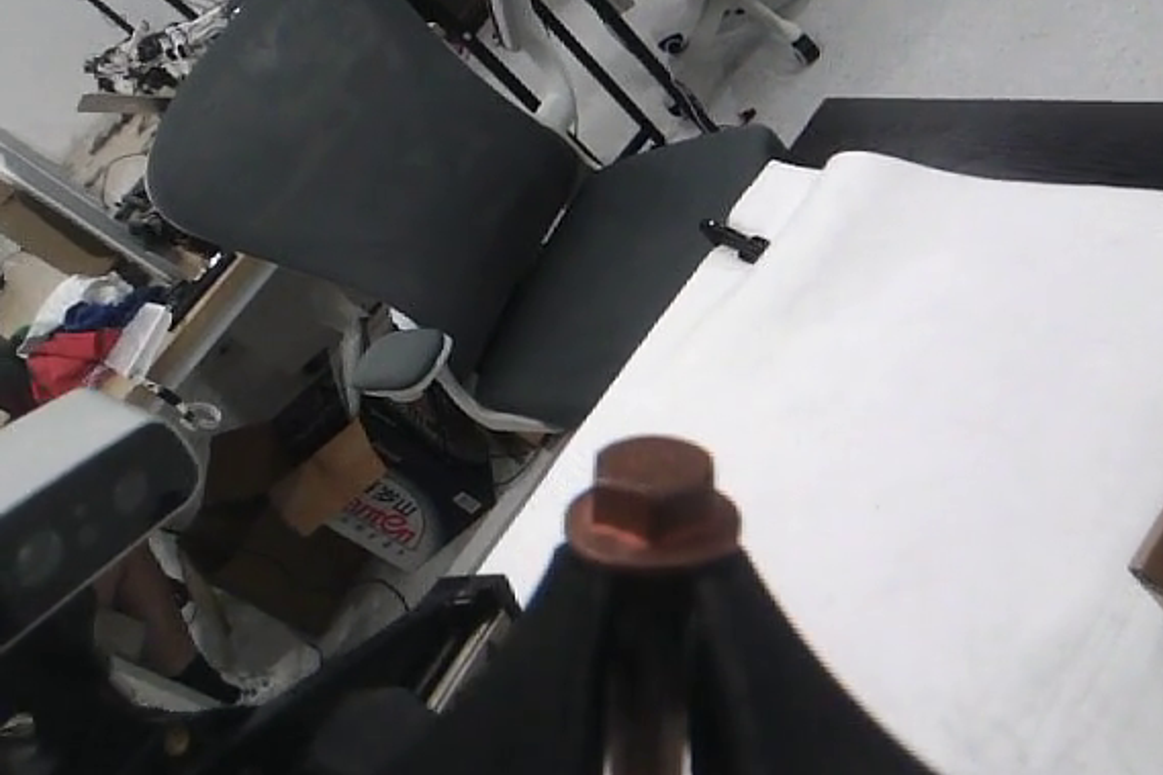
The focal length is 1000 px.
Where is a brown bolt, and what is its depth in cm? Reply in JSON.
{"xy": [650, 514], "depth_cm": 10.7}
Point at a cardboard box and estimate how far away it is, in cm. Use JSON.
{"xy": [29, 223], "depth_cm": 173.3}
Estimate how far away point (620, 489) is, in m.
0.108
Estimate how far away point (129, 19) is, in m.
3.402
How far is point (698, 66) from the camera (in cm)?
266.7
